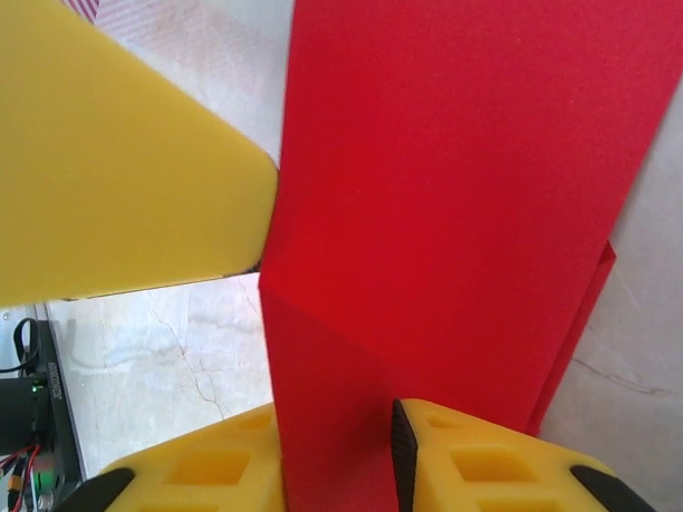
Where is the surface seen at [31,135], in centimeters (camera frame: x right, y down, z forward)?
(-2.7, -1.0, 3.8)

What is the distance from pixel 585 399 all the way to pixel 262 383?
4.67 inches

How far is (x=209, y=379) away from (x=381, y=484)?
135 mm

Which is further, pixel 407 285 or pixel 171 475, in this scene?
pixel 407 285

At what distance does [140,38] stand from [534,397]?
1.274 ft

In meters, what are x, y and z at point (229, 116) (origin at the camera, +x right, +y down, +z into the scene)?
(-0.058, -0.072, 0.225)

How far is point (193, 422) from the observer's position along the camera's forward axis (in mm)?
210

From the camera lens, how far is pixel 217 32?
0.250m

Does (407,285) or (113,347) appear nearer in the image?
(407,285)

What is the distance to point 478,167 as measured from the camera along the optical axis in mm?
106

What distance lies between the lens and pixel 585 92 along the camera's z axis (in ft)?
0.314

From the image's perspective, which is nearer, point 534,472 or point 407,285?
point 534,472

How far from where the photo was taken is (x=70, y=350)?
37.6 cm

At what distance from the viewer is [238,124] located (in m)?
0.217

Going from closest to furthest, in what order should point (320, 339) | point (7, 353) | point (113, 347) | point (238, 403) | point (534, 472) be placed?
point (534, 472) → point (320, 339) → point (238, 403) → point (113, 347) → point (7, 353)

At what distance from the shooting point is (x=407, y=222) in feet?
0.349

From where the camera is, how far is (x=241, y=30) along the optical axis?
229mm

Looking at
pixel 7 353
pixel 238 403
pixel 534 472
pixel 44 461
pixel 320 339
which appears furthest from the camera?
pixel 7 353

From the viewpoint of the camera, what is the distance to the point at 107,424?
0.950 ft

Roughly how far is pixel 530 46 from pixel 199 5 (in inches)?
9.60

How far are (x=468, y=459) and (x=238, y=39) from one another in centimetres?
22.9

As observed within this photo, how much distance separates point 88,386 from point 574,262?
35.0 cm

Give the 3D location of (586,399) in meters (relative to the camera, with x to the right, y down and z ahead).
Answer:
(0.053, 0.031, 0.093)
